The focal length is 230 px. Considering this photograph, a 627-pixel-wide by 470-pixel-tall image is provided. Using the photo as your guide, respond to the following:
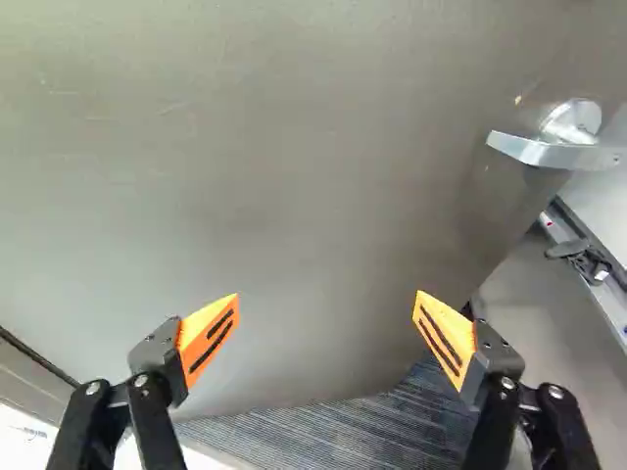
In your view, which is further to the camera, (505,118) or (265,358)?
(265,358)

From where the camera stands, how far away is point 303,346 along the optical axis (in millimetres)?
563

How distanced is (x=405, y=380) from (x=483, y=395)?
1068 mm

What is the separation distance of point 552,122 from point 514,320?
1.090m

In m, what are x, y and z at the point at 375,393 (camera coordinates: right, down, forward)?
(0.210, 0.587, 0.917)

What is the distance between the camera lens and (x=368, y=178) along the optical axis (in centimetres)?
29.6

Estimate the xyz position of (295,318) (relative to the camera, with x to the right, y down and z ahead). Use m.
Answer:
(-0.055, 0.153, 0.480)

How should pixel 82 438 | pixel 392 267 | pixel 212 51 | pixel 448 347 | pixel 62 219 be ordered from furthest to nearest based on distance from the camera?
pixel 392 267 → pixel 62 219 → pixel 212 51 → pixel 448 347 → pixel 82 438

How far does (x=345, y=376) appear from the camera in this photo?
2.426 feet

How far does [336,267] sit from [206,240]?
0.203m

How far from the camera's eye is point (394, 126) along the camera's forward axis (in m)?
0.258

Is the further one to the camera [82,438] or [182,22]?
[182,22]

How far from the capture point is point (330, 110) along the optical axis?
24.0 cm

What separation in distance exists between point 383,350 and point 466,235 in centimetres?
41.2

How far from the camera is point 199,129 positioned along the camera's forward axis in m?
0.236

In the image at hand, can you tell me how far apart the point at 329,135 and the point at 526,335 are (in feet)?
3.963

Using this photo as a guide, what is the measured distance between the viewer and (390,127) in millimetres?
258

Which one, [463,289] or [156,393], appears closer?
[156,393]

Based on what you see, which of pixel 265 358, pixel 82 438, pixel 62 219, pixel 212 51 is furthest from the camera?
pixel 265 358

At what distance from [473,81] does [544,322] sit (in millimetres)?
1085

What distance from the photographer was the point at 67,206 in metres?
0.266

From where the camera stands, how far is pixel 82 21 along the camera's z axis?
0.560 feet

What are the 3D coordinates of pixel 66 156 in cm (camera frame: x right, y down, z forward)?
(-26.3, -9.0, 23.2)
